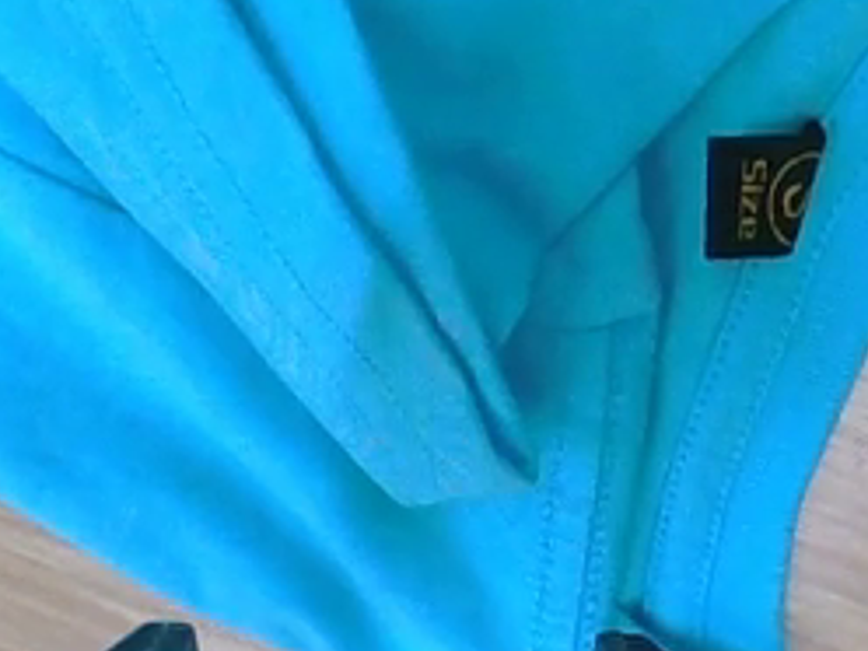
For the shortest reach from an image edge to the turquoise cloth located at [162, 89], should the arm enter from the right or left edge?
Left.
Say someone nudges the turquoise cloth located at [162, 89] straight toward the middle of the picture. Would it slide right or left?
Right.
